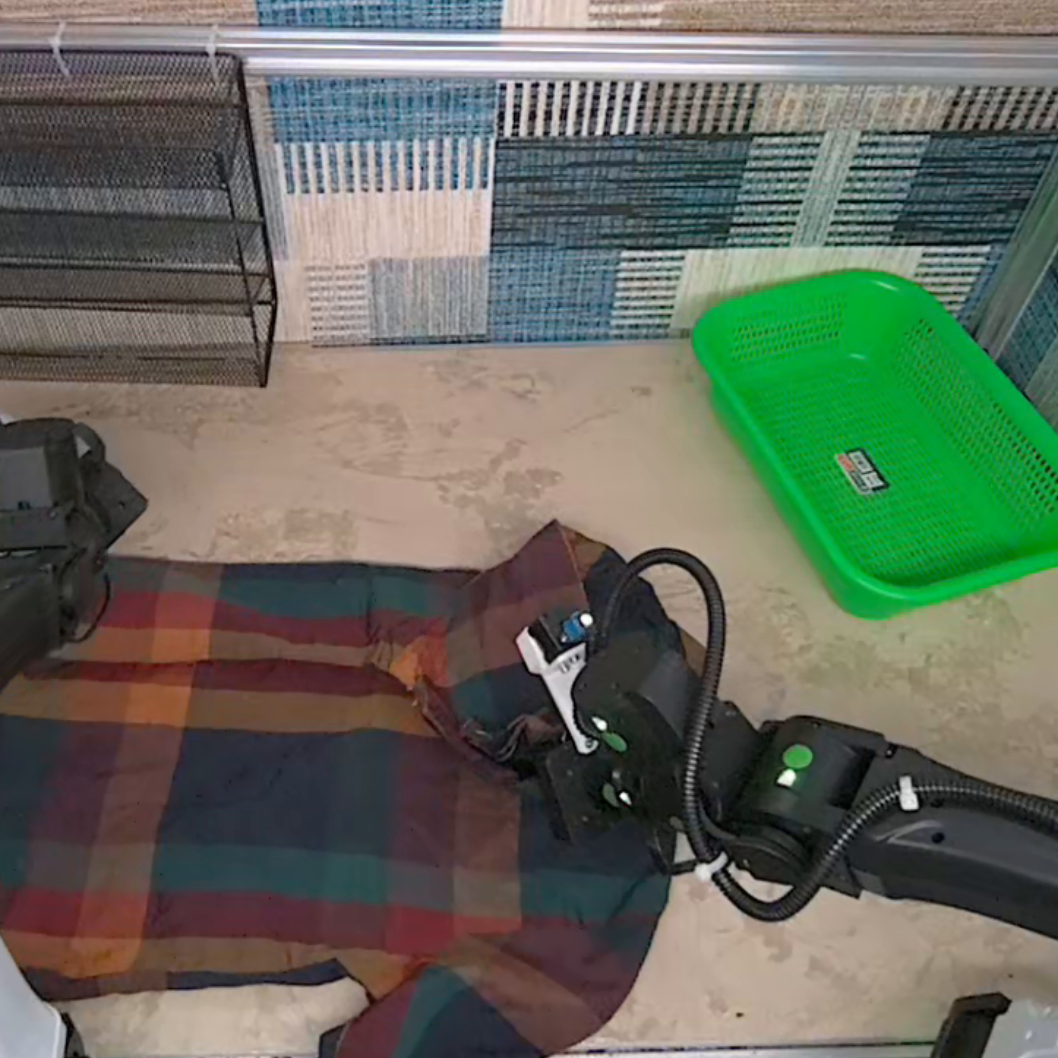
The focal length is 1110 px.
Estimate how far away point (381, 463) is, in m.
1.144
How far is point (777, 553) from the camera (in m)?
1.071
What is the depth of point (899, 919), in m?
0.852
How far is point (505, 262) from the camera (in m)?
1.196
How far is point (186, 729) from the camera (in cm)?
95.1
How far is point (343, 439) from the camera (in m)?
1.160
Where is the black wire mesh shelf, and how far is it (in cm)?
(130, 242), 116.1 cm
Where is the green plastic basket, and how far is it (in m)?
(903, 473), 1.116 m
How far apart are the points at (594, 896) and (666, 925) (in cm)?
5.6
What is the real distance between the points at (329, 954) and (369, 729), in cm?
17.9
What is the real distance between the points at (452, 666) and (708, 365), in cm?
40.1
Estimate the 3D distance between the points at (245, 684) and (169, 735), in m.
0.076
